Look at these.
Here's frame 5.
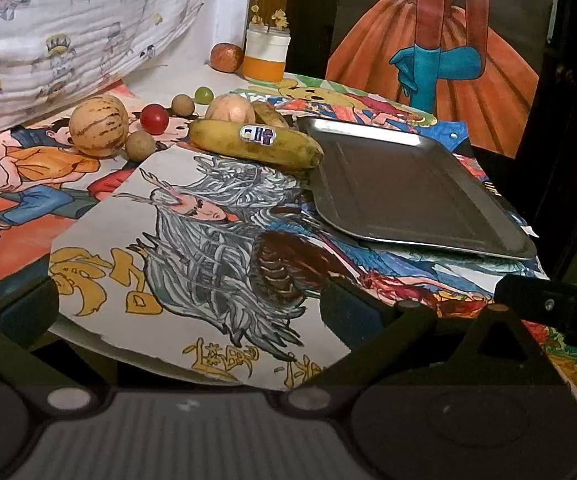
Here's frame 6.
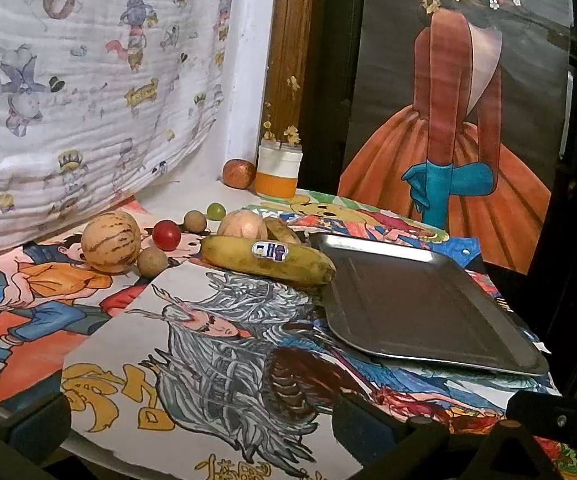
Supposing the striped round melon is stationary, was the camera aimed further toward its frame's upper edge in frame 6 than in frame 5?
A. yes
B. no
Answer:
A. yes
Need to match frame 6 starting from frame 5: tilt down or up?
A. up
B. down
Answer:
A. up
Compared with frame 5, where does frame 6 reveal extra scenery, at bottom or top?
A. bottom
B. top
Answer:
B. top
